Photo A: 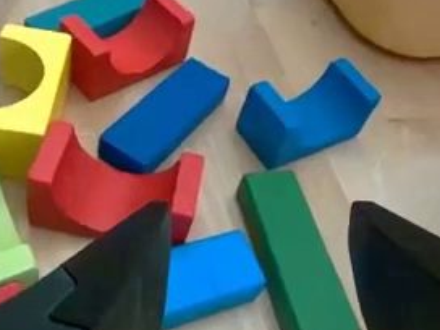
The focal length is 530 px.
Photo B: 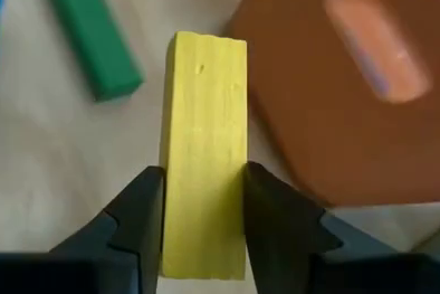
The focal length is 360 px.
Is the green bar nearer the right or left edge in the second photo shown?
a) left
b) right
a
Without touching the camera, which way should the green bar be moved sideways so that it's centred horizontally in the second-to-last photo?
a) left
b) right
a
